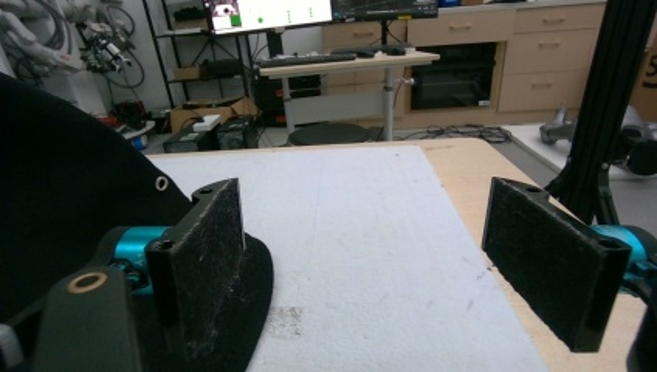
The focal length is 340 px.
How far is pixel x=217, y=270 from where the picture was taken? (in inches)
3.3 inches
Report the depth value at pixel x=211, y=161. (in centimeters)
44.8 centimeters
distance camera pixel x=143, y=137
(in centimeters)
289.6 centimeters
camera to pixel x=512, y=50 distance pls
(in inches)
96.9 inches
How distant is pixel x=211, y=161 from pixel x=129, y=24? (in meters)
3.421 meters
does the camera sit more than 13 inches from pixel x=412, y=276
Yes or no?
No
